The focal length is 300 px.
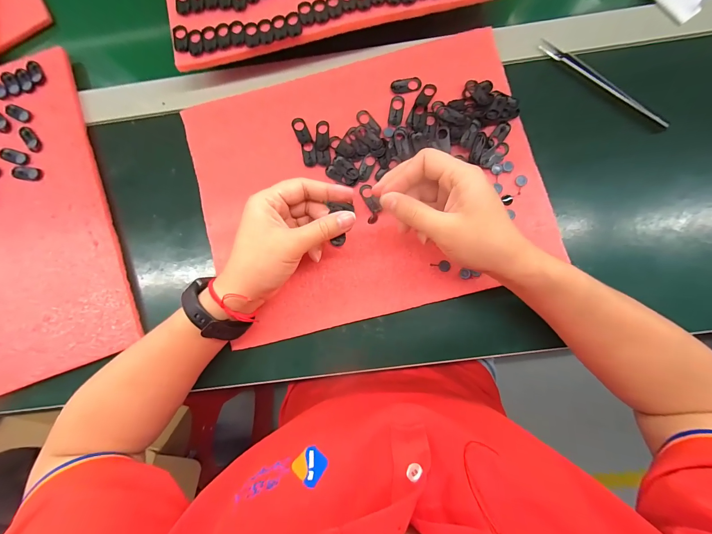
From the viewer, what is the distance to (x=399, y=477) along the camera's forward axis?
0.698 feet

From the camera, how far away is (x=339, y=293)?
0.30 m

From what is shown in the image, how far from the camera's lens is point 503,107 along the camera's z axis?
30.6 centimetres

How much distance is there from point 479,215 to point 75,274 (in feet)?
1.28

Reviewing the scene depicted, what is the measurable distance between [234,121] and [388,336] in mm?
280

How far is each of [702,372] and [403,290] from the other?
0.787ft

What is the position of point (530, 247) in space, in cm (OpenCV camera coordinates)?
(12.8, -1.4, 22.2)

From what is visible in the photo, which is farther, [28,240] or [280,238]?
[28,240]

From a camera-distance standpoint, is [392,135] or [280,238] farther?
[392,135]

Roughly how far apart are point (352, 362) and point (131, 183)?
12.14 inches

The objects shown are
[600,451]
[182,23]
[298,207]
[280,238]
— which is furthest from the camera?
[600,451]

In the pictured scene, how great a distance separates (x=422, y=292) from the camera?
0.969 ft

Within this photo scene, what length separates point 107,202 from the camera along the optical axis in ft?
1.07

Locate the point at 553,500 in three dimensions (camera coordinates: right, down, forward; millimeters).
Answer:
(129, 153, 198)

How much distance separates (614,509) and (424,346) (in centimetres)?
16.6

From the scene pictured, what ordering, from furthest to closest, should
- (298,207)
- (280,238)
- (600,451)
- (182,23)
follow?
1. (600,451)
2. (182,23)
3. (298,207)
4. (280,238)

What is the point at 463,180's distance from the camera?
21.9cm

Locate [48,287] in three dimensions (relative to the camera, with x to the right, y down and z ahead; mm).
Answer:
(-314, 21, 310)

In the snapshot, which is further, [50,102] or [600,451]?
[600,451]

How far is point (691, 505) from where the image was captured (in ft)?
0.61

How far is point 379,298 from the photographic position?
0.975 feet

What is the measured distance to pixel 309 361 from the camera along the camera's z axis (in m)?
0.30

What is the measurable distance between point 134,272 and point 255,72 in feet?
0.83
